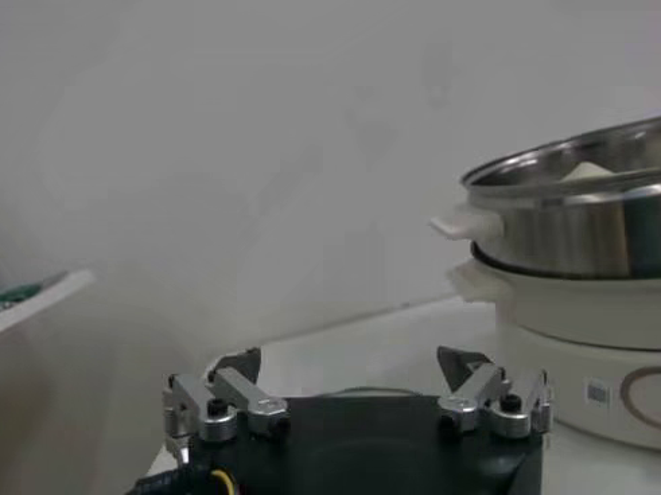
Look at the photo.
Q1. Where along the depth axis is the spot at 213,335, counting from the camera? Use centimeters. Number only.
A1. 75.1

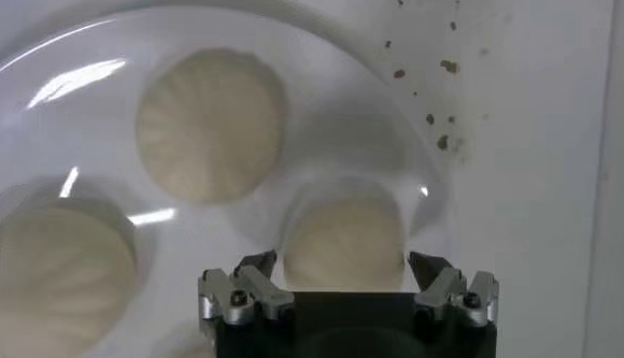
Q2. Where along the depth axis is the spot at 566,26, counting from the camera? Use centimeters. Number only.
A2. 27.0

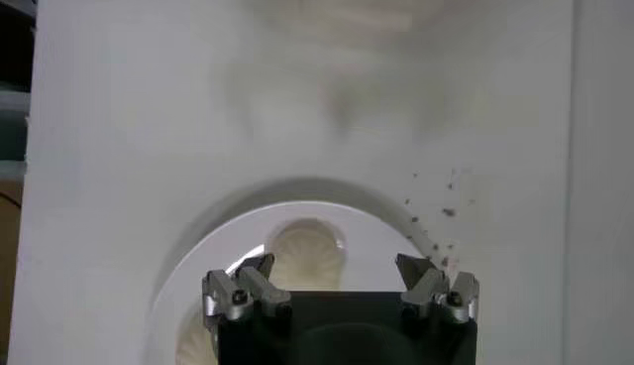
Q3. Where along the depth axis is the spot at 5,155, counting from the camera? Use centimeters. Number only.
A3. 78.7

